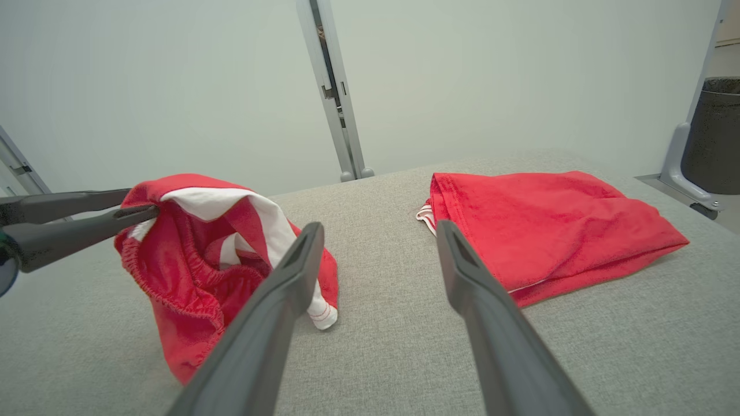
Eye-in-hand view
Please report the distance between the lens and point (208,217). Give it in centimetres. Around 20.4 centimetres.
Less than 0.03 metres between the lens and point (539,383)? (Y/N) N
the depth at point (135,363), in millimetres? Approximately 268 millimetres.
